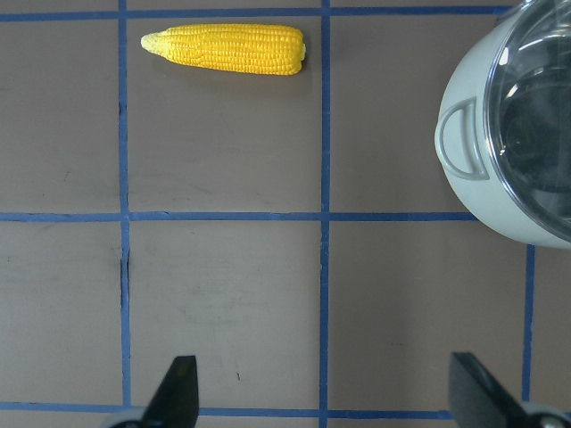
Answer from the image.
Robot, how far forward along the tool axis is the corn from your fingertips? Measure in millimetres. -> 301 millimetres
In the wrist camera, up or down from the end effector centerline, how far is the corn? Measure in millimetres. -> up by 205 millimetres
Would you say the corn is left or right of the gripper? -> left
